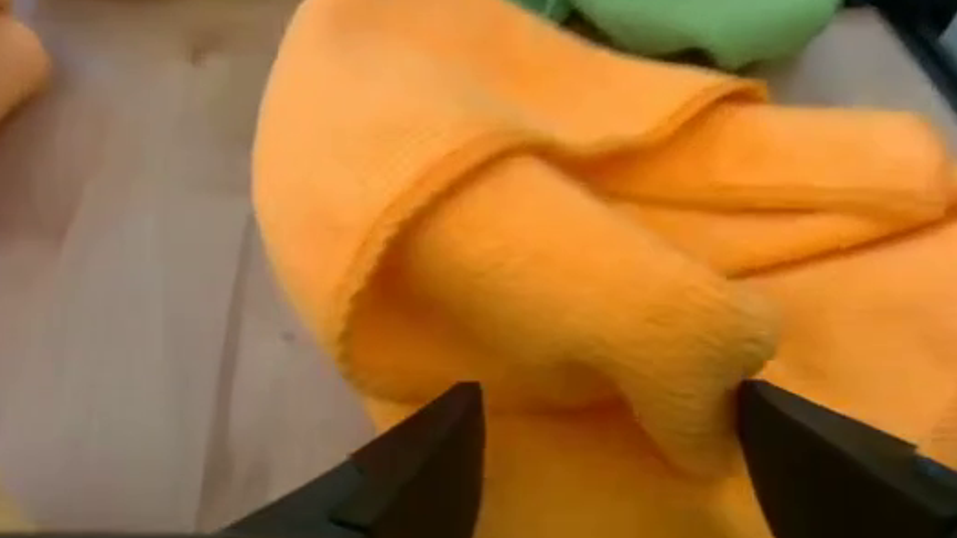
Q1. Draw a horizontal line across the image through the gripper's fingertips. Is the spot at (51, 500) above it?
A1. no

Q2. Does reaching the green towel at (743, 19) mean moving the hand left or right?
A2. right

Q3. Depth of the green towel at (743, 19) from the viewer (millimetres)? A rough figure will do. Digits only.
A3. 192

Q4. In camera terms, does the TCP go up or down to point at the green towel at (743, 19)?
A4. up

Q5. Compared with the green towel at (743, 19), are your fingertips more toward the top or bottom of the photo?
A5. bottom

